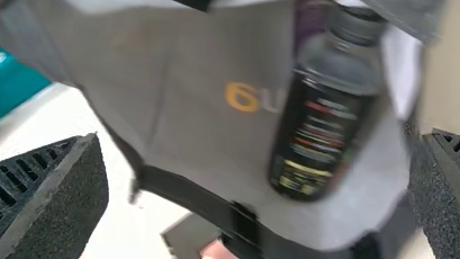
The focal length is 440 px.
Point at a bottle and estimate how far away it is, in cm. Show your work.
Location: (337, 82)
Endpoints: (289, 92), (369, 114)
Apparent size = sqrt((369 - 289)**2 + (114 - 92)**2) = 83 px
Physical size ~ 6.0 cm
Distance from the camera = focal length * physical size / apparent size = 440 * 6.0 / 83 = 31.8 cm
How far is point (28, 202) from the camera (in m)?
0.08
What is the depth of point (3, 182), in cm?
8.9
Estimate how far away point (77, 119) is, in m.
0.55
